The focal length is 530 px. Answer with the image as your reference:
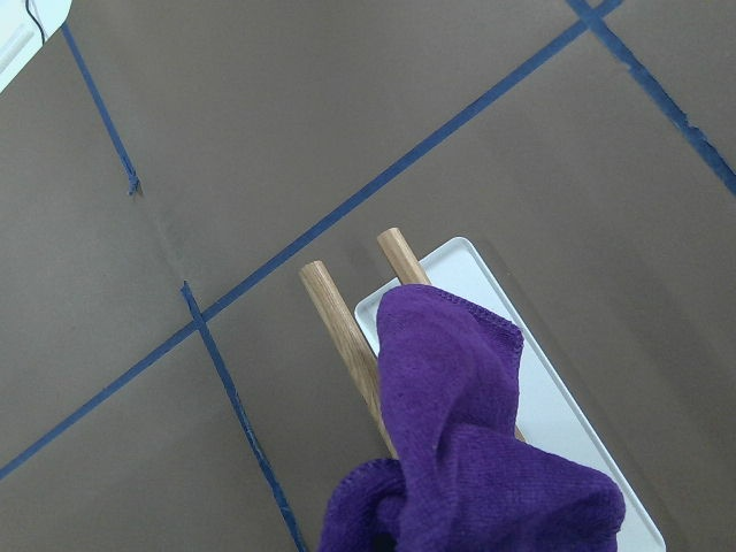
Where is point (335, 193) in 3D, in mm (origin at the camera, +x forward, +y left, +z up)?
(450, 28, 72)

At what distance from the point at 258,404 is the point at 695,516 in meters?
0.328

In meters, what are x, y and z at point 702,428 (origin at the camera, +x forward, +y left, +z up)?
(0.332, -0.208, -0.093)

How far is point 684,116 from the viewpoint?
1.151ft

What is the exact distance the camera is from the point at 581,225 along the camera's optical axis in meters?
0.370

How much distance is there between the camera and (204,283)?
49.6cm

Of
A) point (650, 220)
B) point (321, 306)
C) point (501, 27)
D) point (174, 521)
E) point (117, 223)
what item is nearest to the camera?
point (321, 306)

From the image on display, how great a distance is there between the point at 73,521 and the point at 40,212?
33.2 cm

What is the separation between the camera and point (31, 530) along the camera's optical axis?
0.560m

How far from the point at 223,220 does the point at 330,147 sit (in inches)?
4.83

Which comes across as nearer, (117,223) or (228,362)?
(228,362)

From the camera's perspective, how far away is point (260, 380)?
0.463 metres

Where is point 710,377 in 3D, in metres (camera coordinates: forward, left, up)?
(0.333, -0.213, -0.062)

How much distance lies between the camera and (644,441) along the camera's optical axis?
0.344 meters

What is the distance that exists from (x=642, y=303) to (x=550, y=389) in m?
0.083

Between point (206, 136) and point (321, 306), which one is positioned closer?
point (321, 306)

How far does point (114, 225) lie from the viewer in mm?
548

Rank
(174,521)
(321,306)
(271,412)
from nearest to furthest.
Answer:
(321,306)
(271,412)
(174,521)

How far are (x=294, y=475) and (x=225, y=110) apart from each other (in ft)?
1.098

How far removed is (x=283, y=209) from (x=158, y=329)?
174mm

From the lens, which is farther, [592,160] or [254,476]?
[254,476]

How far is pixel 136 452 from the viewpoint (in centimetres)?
51.2

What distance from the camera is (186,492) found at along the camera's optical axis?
0.484m
